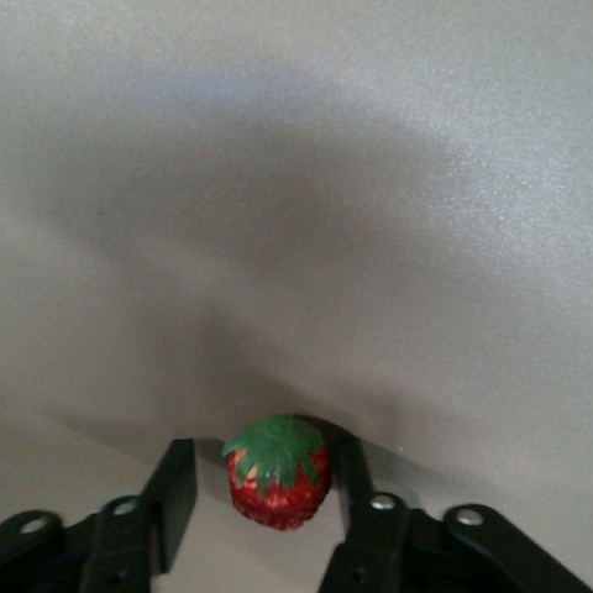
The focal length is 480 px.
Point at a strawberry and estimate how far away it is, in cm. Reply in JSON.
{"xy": [278, 460], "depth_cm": 12.6}
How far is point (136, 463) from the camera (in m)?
0.156
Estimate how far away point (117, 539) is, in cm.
10.3
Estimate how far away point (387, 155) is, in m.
0.125
